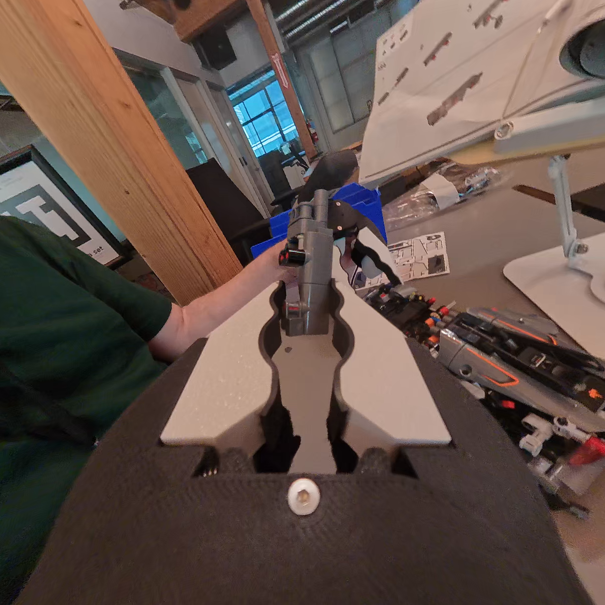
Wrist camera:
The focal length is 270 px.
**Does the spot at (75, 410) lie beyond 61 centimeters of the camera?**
No.

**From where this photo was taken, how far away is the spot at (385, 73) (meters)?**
It's 0.370 meters away.

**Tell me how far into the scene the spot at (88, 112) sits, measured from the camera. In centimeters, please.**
It's about 59.1 centimeters away.

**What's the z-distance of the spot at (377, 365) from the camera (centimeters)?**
That's 8.2 centimeters.

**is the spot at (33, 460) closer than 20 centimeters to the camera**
No.

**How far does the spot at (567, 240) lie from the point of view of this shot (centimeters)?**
Somewhere near 28.9 centimeters.

